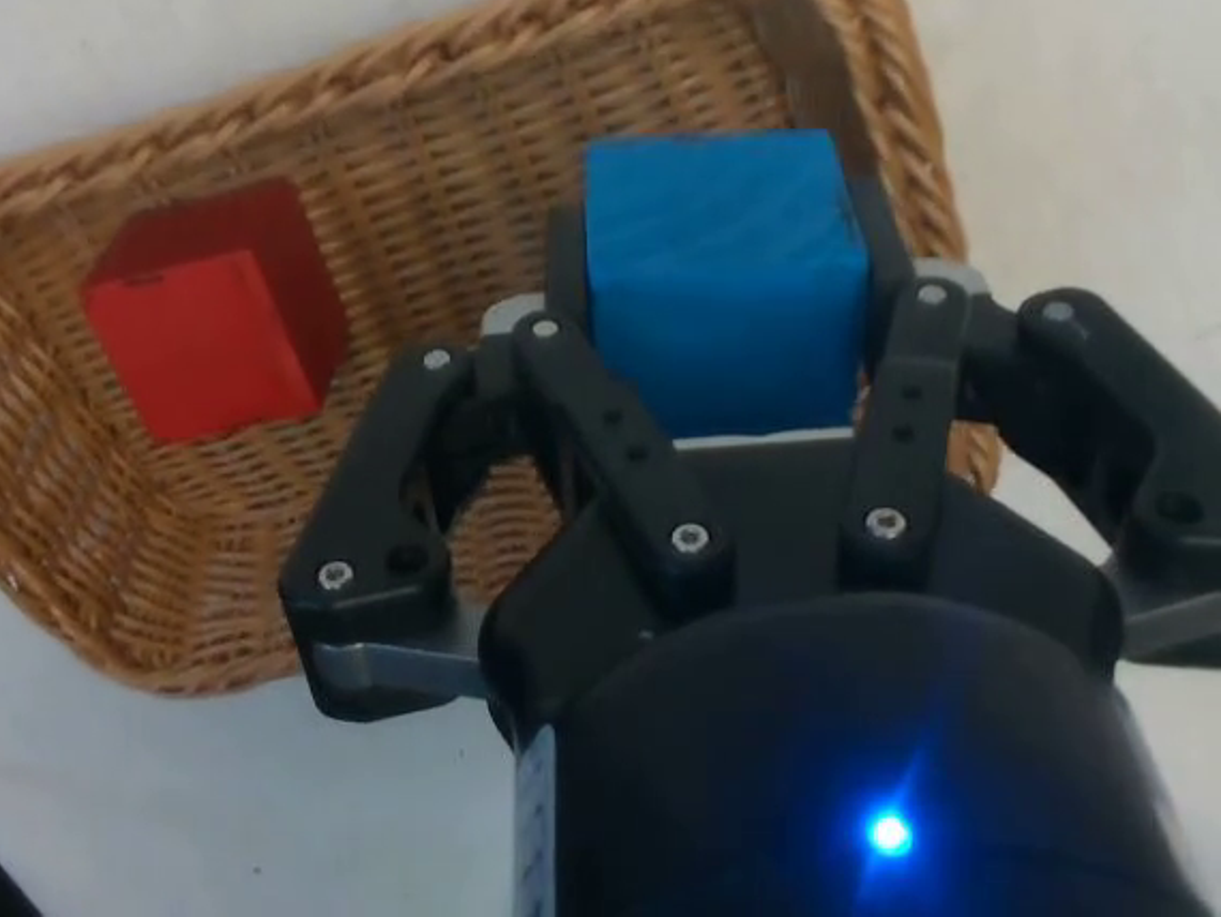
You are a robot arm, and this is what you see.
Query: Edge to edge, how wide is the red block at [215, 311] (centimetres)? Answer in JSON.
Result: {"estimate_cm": 6.7}
